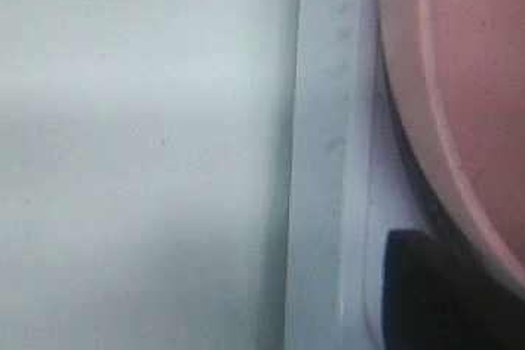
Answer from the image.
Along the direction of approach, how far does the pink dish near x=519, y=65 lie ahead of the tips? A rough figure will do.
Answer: 9 cm along the approach axis.
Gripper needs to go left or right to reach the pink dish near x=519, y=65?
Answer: That's right.
